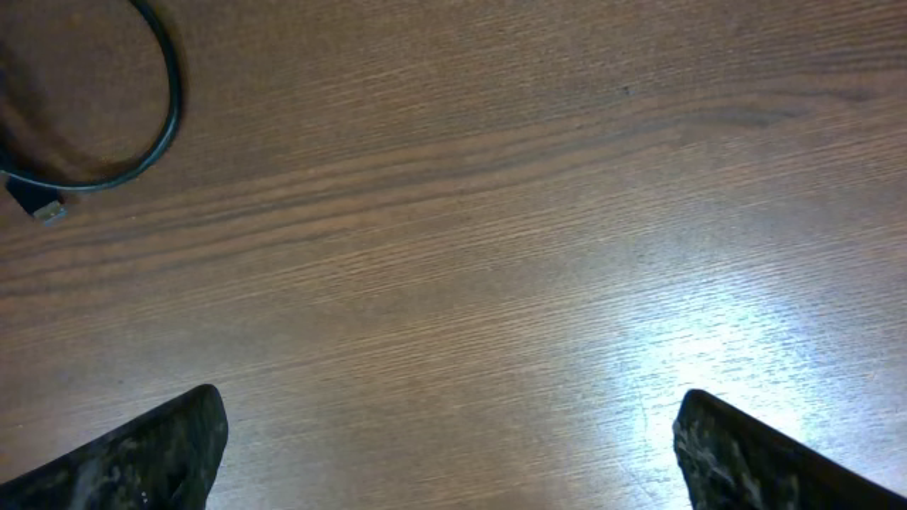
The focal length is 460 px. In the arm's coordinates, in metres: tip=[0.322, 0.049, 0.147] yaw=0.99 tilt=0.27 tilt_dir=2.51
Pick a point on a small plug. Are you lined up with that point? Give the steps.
Small plug: at (38, 199)
Where the gripper would land: (447, 270)
Offset right in the picture ~ -0.219 m
Offset up in the picture ~ 0.040 m
Picture right, in the arm's axes = (cos(yaw), sin(yaw)) = (cos(0.99), sin(0.99)) = (0.549, 0.836)
Picture up, in the arm's axes = (-sin(yaw), cos(yaw)) = (-0.836, 0.549)
Move = offset right * picture right + offset up * picture up = -0.219 * (0.549, 0.836) + 0.040 * (-0.836, 0.549) = (-0.154, -0.161) m
Target = tip + move = (0.322, 0.049) + (-0.154, -0.161) = (0.168, -0.112) m
Length of the move = sqrt((-0.154)**2 + (-0.161)**2) = 0.223 m
Lined up (within 0.02 m)? 0.223 >= 0.02, so no
